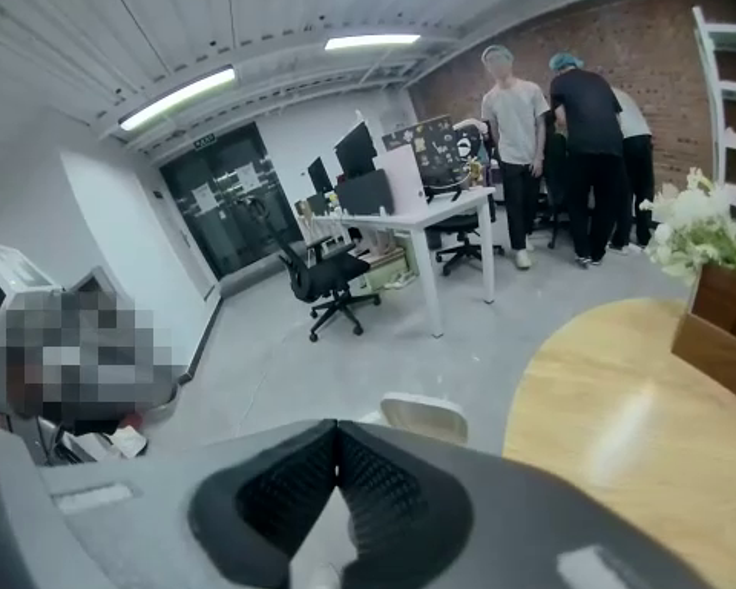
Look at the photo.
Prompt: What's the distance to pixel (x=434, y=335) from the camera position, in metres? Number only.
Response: 1.44

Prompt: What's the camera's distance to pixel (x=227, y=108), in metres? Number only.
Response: 2.59

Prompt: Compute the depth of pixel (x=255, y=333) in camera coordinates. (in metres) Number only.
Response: 2.18

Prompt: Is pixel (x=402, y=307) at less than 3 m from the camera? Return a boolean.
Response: True

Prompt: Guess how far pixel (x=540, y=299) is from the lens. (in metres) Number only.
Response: 1.43

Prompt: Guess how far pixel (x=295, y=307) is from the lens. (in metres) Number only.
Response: 2.44

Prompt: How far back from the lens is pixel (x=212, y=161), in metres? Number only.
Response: 3.20

